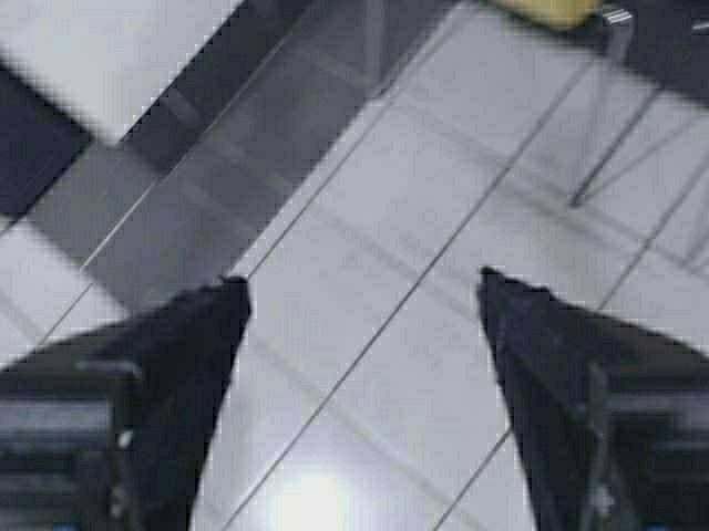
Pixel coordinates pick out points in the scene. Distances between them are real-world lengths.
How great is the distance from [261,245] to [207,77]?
36.3cm

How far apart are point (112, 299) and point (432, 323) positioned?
64.0 centimetres

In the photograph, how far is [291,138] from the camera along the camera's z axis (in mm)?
1433

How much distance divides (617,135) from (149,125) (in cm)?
88.6

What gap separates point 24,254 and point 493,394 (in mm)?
1005

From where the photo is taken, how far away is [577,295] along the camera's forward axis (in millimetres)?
1214

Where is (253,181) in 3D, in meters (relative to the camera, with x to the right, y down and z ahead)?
(-0.265, -0.133, 1.421)

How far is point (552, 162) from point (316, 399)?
1.975ft

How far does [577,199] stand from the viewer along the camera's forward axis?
1.263 metres

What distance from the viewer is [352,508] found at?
118.0cm

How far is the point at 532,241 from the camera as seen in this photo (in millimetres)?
1259

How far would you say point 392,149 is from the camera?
1.379 meters

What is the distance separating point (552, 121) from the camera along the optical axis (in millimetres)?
1279

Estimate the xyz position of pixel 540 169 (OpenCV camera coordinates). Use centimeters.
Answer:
(28.0, -14.4, 129.8)

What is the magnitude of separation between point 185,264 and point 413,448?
1.870 feet

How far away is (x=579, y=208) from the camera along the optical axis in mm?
1258

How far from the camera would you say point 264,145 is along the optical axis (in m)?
1.442

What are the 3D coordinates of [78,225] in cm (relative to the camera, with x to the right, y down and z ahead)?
(-64.2, -4.9, 148.1)
